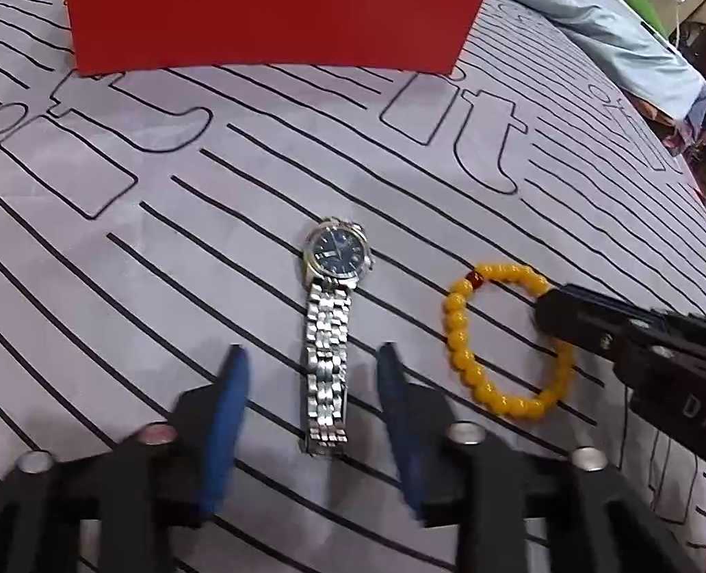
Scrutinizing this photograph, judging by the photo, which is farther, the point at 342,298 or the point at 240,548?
the point at 342,298

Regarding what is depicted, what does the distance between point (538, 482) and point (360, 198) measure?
0.130 meters

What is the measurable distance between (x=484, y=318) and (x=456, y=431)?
0.086m

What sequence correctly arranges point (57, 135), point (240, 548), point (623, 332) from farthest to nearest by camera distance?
point (57, 135) > point (623, 332) > point (240, 548)

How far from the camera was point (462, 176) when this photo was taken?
19.7 centimetres

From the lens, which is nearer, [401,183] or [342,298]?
[342,298]

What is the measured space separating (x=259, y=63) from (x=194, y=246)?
0.397 feet

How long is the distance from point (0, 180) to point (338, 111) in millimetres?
164

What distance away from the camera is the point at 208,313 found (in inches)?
5.22

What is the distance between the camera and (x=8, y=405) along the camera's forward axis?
0.316 feet

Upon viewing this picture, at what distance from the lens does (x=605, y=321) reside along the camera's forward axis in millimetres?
133

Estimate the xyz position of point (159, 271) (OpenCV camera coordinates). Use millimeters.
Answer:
(-66, -4, 133)

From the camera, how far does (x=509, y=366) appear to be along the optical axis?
0.153m

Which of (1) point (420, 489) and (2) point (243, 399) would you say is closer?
(1) point (420, 489)

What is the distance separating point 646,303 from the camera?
19.2 centimetres

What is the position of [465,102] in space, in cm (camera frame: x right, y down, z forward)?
(7.0, -10.9, 23.1)

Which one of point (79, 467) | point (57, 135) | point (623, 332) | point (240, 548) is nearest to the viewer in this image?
point (79, 467)

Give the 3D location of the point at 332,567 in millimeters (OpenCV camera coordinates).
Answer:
(-4, 83, 103)

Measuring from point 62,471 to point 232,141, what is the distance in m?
0.146

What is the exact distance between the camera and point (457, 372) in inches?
5.77

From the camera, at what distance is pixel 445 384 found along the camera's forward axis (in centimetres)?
14.3

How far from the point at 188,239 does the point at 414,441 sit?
0.344 ft

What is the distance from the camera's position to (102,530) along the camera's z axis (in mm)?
51
